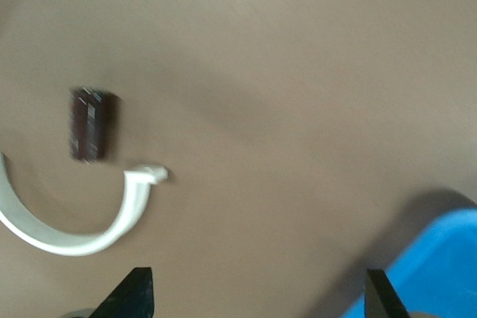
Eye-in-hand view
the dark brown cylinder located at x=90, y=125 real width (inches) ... 1.4
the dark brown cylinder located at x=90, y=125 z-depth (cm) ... 30.8
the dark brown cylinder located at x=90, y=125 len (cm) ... 6.3
